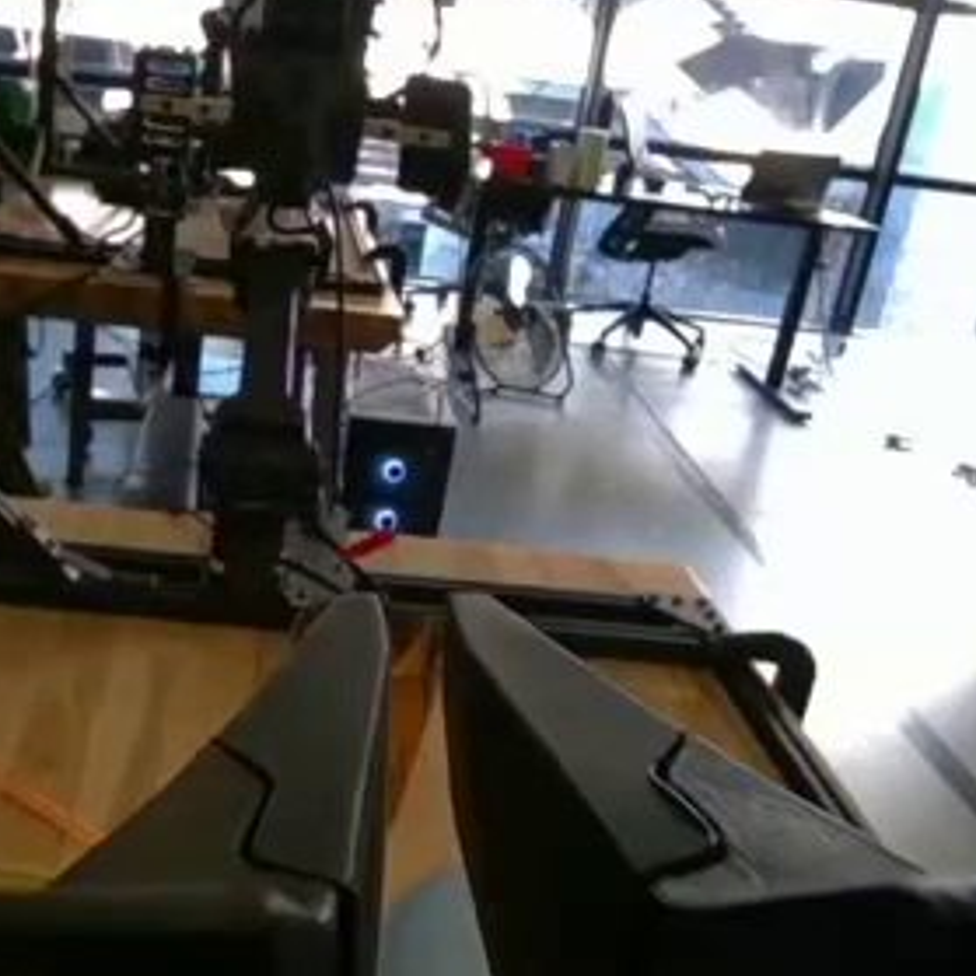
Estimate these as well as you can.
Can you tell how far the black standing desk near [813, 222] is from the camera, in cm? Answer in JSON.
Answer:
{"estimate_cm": 416.7}
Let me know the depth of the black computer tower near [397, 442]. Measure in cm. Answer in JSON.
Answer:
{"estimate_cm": 258.0}
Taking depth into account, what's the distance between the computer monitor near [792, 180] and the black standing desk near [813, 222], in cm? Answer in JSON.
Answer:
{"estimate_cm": 17.8}
